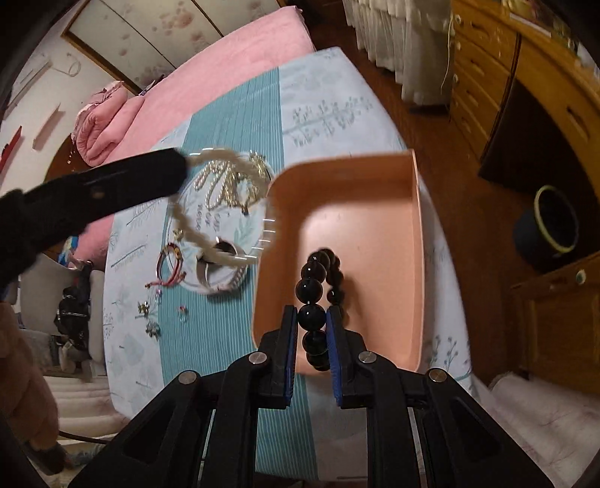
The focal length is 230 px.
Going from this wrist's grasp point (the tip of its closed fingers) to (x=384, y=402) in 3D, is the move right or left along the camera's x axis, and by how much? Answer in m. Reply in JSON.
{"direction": "right", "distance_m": 0.021}

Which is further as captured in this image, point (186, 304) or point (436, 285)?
point (186, 304)

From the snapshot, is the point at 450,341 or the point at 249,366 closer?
the point at 249,366

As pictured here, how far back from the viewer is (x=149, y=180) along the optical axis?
6.9cm

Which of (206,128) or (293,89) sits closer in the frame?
(293,89)

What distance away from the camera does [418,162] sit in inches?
34.92

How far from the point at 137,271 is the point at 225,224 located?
23.3cm

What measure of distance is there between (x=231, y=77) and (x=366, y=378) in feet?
3.39

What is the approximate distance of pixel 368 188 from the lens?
0.21 metres

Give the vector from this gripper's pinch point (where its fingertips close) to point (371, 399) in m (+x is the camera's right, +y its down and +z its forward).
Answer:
(0.020, 0.012, -0.063)

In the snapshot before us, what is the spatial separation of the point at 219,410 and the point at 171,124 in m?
1.10

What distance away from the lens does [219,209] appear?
29.1cm

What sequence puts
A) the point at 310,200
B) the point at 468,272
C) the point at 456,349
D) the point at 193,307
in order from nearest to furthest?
the point at 456,349 < the point at 310,200 < the point at 193,307 < the point at 468,272

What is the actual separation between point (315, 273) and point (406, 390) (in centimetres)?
9.1

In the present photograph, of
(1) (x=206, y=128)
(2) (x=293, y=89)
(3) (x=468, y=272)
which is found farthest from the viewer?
(3) (x=468, y=272)

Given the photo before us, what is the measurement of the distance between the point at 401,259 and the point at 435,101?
1.16m

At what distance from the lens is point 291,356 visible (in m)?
0.09

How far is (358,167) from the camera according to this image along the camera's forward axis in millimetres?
197

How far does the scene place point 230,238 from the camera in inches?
10.67

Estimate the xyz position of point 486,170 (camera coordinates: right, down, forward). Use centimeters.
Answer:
(76.1, -38.0, 72.2)

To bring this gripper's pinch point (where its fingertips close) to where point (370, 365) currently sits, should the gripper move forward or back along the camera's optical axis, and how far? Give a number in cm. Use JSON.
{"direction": "back", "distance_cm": 5.4}

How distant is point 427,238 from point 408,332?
8.7 centimetres

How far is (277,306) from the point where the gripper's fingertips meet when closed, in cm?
9.1

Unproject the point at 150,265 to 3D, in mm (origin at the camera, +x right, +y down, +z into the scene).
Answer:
(-273, 11, 326)

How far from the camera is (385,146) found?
0.23 metres

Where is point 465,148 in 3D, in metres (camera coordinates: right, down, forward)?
(0.741, -0.527, 0.817)

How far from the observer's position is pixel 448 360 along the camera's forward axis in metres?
0.16
